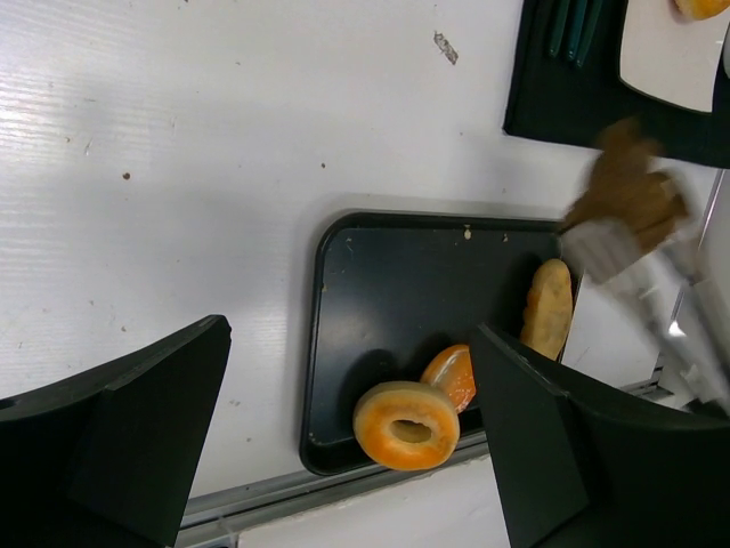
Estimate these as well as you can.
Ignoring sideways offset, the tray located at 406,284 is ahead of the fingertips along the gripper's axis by 7.0 inches.
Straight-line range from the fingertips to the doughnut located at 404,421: 11.4 inches.
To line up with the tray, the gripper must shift right.
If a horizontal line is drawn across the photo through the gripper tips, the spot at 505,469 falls below it.
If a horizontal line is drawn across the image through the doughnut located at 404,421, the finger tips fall above it.
